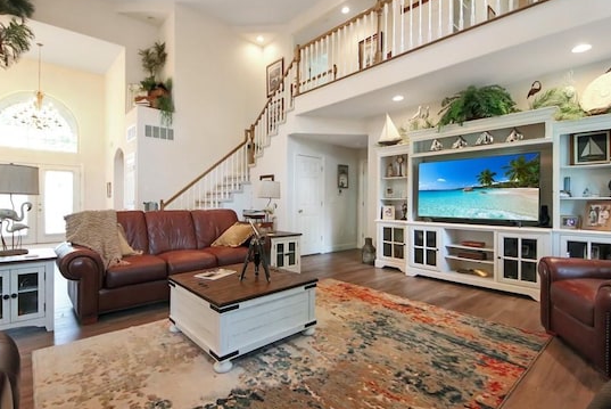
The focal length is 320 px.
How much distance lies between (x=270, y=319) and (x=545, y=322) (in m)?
2.23

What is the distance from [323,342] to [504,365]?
123 cm

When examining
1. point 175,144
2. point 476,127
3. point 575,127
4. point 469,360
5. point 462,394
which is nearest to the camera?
point 462,394

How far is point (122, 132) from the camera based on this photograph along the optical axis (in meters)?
6.74

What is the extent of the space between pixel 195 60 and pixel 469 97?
17.7ft

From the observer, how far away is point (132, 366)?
6.77 ft

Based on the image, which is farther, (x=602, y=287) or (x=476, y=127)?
(x=476, y=127)

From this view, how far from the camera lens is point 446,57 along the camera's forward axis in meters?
3.57

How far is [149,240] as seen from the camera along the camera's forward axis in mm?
3761

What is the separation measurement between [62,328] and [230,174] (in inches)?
169

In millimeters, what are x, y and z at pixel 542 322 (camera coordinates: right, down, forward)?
(1935, 968, 2717)

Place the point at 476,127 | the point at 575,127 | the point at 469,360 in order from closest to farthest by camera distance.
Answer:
1. the point at 469,360
2. the point at 575,127
3. the point at 476,127

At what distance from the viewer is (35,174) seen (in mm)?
2452

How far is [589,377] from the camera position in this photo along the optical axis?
2.08 meters

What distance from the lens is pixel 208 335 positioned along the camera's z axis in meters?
2.16

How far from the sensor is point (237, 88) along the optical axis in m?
7.40

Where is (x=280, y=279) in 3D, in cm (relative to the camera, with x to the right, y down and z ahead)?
(-21, 60, 255)

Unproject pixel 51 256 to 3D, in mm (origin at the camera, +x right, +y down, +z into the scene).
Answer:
(-2157, 441, 2586)

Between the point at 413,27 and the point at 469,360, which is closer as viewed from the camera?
the point at 469,360

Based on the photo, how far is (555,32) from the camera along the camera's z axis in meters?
2.92

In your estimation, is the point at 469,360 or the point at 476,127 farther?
the point at 476,127

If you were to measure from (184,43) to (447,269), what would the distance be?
646cm

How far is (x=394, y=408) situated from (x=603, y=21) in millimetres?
3469
